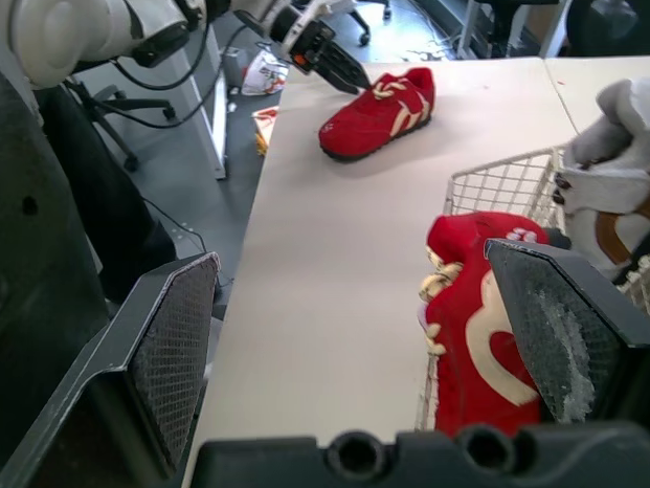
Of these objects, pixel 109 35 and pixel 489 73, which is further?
pixel 489 73

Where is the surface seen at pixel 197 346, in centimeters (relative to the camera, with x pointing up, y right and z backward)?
(-2.1, -2.7, -8.6)

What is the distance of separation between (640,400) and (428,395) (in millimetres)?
190

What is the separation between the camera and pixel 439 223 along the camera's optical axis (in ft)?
0.76

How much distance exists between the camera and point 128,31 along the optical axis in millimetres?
338

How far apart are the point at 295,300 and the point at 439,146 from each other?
27.3 centimetres

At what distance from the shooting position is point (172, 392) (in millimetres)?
72

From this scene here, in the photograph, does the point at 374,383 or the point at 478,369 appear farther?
the point at 374,383

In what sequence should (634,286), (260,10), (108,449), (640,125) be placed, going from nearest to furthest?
(108,449) → (640,125) → (634,286) → (260,10)

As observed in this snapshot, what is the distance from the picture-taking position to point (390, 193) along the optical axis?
465 mm

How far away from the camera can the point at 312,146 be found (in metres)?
0.53

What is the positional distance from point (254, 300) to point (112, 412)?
332 millimetres

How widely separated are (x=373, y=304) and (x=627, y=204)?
8.43 inches

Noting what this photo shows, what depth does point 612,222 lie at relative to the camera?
8.79 inches

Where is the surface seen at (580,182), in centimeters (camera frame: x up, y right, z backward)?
(3.4, 14.1, -22.3)

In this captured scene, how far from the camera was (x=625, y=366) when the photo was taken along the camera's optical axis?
0.198ft

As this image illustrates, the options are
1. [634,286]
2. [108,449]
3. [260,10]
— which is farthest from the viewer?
[260,10]

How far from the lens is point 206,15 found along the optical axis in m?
0.42

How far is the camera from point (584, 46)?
3.393 ft

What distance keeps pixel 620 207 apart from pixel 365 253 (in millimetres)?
231

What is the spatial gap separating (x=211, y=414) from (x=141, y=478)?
0.28m

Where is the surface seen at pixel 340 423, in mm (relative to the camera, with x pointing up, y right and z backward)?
(-138, 12, -313)

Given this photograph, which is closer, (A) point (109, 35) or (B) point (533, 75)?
(A) point (109, 35)
